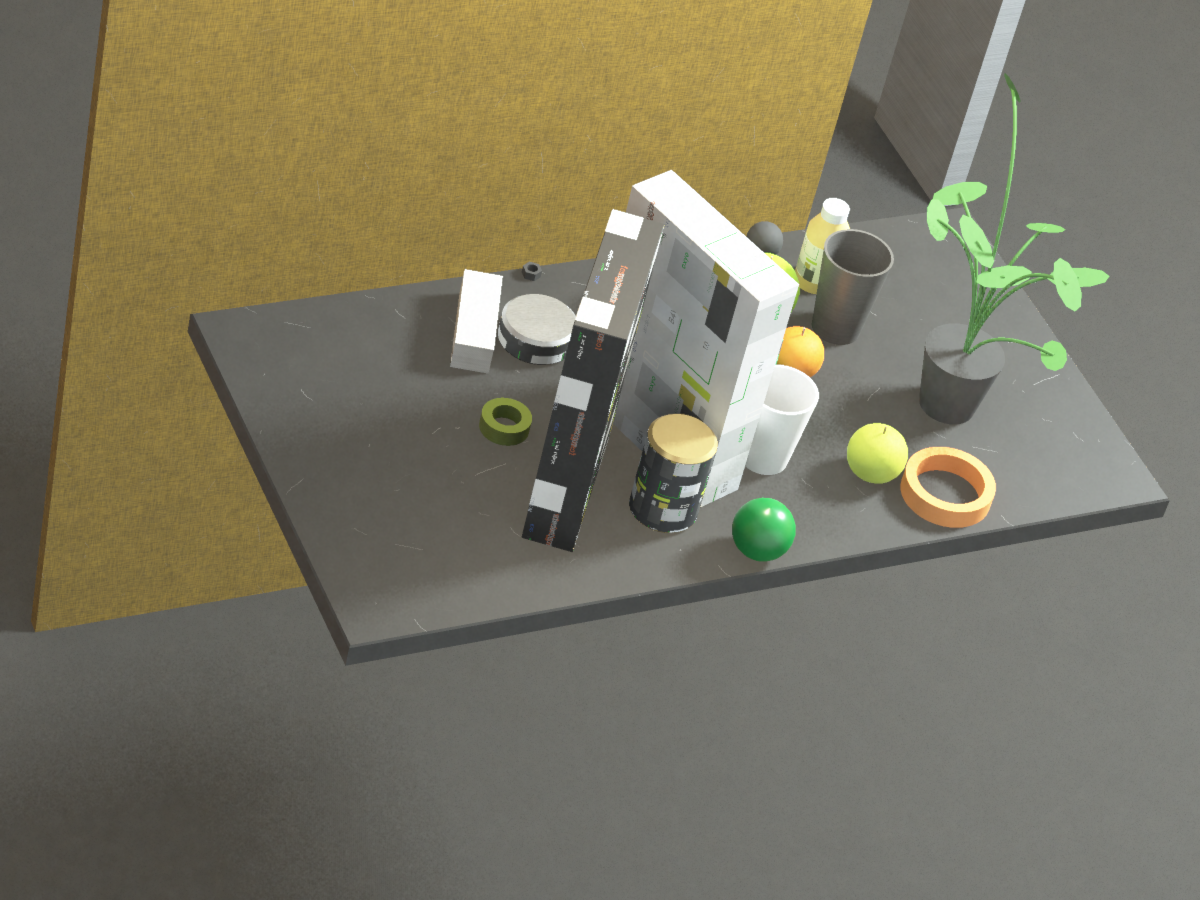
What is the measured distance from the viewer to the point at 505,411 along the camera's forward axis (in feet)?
12.796

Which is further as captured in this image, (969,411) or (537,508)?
(969,411)

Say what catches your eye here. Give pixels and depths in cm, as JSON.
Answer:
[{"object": "nut", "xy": [534, 270], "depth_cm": 408.7}, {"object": "box", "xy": [592, 379], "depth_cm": 361.7}]

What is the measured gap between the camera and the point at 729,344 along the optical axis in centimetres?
372.5

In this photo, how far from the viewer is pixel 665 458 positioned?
375.2 cm

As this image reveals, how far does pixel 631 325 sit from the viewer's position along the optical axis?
3591mm

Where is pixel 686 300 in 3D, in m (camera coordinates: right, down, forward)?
(0.089, -0.154, 3.755)

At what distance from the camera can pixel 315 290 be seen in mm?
4450

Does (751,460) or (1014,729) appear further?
(1014,729)

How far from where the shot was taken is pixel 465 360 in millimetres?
3941

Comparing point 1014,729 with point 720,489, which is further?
point 1014,729

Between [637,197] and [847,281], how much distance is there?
0.359 m

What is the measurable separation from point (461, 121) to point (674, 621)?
0.889 meters

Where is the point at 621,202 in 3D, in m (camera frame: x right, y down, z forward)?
(0.027, -0.310, 4.556)

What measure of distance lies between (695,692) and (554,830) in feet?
1.077

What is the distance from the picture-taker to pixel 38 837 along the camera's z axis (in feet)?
14.600

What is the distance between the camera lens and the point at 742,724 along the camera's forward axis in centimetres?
480.6

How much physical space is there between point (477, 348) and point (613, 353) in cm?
36.9
